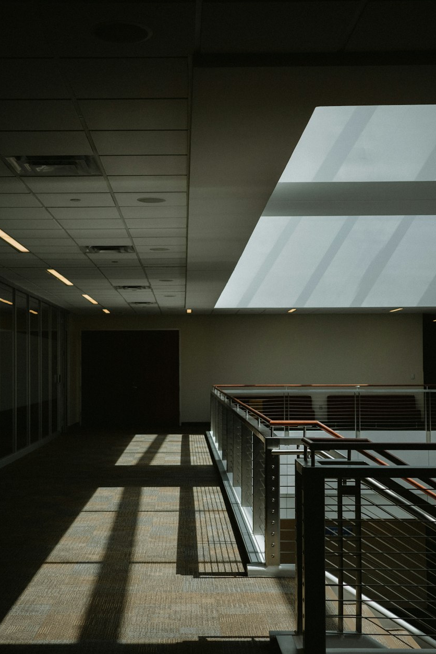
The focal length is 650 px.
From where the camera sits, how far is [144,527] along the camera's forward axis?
5452mm

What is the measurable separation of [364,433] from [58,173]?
7.74m

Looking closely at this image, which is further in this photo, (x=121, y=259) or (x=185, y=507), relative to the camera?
(x=121, y=259)

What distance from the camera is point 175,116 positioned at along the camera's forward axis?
3.46 metres

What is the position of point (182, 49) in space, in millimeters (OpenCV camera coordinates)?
(-148, -1150, 2730)

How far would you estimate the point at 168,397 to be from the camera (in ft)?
52.1

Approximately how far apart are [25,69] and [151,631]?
2664mm

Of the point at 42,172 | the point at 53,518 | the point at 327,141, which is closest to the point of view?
the point at 42,172

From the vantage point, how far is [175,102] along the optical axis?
3278mm

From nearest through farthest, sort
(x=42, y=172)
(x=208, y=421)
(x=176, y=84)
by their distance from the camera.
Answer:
(x=176, y=84) → (x=42, y=172) → (x=208, y=421)

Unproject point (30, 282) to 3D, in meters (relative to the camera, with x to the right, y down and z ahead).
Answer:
(-2.75, -0.65, 9.59)

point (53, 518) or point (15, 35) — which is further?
point (53, 518)

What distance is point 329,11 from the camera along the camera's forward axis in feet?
8.03

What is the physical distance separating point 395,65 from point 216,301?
9586mm

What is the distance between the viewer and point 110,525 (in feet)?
18.2

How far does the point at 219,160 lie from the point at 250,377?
11847 millimetres

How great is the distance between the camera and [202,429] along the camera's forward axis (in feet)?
48.6

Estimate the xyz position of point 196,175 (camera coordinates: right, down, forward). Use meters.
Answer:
(-0.14, -1.02, 4.42)

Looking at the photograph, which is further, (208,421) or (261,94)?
(208,421)

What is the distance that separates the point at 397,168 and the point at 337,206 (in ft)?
3.38

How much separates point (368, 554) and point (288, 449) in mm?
1286

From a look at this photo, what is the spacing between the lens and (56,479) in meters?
8.04

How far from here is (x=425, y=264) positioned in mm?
12932
